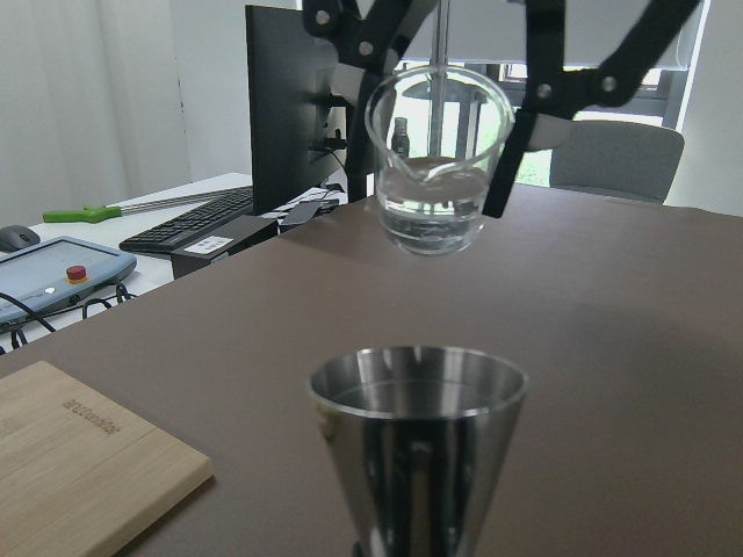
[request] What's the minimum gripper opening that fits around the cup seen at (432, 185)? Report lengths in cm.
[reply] Roughly 5.1 cm
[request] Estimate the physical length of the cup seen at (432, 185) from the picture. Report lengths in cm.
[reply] Roughly 8.0 cm
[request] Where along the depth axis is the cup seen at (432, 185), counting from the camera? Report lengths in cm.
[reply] Roughly 22.2 cm
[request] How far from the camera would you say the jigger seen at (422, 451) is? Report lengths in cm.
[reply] Roughly 9.5 cm
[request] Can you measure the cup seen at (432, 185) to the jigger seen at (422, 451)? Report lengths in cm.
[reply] Roughly 14.6 cm
